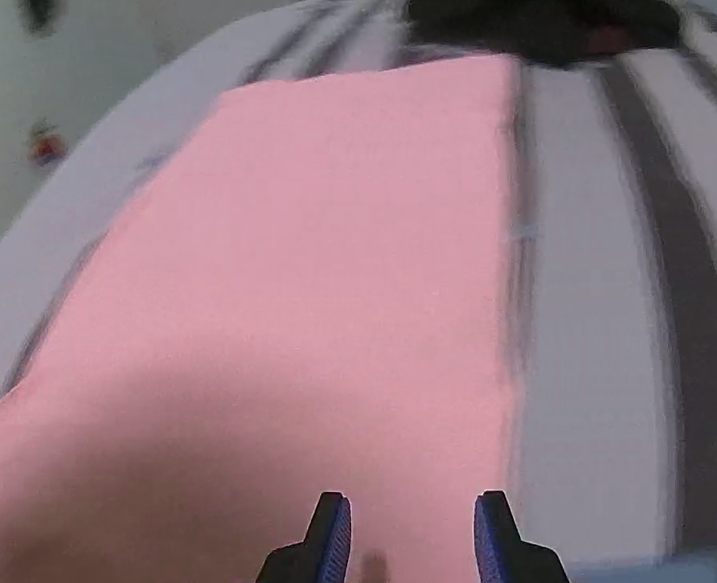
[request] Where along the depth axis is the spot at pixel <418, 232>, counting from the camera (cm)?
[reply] 25.8
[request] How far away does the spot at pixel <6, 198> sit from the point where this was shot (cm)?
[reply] 157.1
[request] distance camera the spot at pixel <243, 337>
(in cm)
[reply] 23.7
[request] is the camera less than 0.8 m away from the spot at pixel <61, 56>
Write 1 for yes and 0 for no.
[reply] 0
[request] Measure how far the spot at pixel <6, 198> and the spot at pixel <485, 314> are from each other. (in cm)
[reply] 202.4
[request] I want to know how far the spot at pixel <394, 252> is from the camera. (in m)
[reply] 0.252
